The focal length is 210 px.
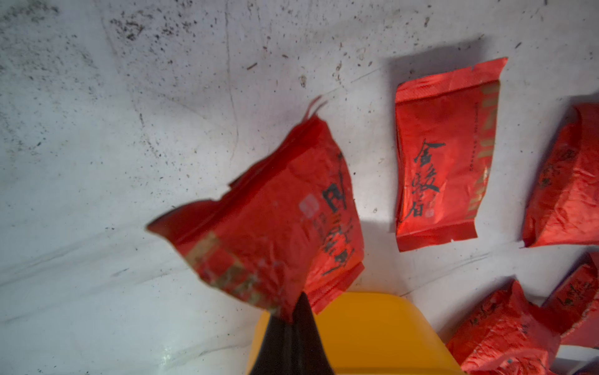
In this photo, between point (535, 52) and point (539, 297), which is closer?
point (535, 52)

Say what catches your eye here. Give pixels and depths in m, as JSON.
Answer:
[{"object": "flat red foil sachet", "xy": [444, 156], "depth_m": 0.122}]

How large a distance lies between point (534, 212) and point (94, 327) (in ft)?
1.19

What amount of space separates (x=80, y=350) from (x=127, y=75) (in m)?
0.25

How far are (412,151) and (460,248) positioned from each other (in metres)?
0.10

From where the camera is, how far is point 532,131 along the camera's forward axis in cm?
13.2

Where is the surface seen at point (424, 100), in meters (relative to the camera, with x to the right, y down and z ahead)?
(0.070, -0.043, 0.113)

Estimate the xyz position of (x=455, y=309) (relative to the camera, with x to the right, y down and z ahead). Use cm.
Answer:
(14.6, 10.5, 18.9)

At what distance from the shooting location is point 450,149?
0.397 ft

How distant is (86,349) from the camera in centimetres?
19.9

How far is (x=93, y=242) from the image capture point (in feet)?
0.51

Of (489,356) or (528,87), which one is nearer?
(528,87)

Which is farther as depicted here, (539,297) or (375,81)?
(539,297)

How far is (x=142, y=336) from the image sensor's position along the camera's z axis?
19.4 centimetres

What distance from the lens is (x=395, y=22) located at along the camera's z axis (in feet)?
0.36

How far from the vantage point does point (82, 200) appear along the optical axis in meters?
0.14

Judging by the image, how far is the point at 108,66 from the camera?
4.47 inches

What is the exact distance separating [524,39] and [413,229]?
0.12m
